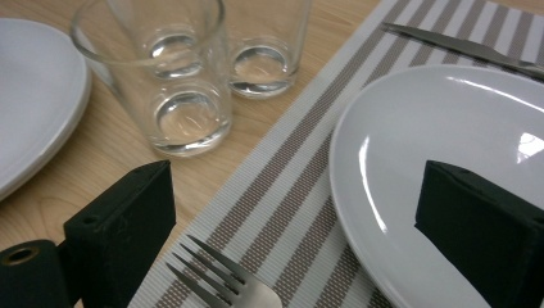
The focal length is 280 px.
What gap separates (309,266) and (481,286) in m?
0.091

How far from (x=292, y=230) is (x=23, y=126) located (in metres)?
0.197

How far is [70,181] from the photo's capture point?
0.180m

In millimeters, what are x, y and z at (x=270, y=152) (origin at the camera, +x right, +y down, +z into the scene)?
(-1, -1, 192)

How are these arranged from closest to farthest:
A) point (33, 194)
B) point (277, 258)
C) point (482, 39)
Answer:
point (277, 258) < point (33, 194) < point (482, 39)

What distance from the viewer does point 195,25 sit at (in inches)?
7.09

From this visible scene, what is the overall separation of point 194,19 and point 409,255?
7.41 inches

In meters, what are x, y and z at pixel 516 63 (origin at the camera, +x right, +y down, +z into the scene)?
(0.210, -0.077, 0.236)

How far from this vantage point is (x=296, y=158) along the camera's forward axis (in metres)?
0.190

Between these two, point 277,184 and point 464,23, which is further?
point 464,23

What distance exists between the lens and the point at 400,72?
20.9 centimetres

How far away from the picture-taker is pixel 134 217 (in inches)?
2.64

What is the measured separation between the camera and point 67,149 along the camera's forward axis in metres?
0.194

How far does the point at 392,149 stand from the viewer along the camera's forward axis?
189 mm

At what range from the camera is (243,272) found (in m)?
0.149

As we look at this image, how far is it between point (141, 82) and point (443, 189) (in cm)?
12.6

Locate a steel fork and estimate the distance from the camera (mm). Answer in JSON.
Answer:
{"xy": [225, 284], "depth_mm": 147}
